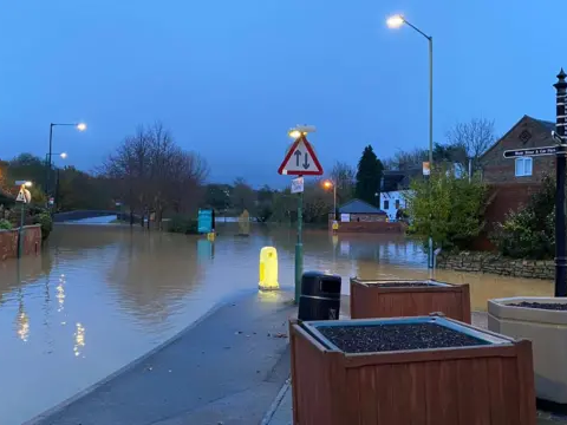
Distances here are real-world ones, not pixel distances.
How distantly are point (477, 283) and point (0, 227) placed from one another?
18.7 m

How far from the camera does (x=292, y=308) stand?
414 inches

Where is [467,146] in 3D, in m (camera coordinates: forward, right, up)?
(57.05, 18.60, 6.66)

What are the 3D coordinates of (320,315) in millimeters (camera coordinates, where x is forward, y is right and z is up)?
(7757, 518, -1453)

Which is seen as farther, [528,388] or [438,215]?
[438,215]

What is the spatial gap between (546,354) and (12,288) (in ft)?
44.9

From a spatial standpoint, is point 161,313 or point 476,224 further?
point 476,224

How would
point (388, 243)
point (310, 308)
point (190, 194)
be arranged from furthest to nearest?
point (190, 194)
point (388, 243)
point (310, 308)

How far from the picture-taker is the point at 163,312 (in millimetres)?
11229

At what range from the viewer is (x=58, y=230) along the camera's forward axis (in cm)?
4603

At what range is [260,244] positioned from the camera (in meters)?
33.0

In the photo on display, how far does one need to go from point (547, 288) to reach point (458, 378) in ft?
44.2

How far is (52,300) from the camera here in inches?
490

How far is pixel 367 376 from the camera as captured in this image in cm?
295

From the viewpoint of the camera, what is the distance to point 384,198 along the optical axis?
78.3 metres

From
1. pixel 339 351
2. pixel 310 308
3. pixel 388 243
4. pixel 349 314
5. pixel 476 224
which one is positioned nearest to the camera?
pixel 339 351

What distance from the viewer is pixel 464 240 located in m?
20.0

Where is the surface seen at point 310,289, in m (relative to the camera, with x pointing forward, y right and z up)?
(7.86, 0.37, -1.10)

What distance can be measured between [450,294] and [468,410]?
3320mm

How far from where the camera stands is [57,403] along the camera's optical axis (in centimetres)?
581

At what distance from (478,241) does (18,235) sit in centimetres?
1880

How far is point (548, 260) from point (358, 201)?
48.8 meters

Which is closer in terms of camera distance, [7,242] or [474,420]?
[474,420]
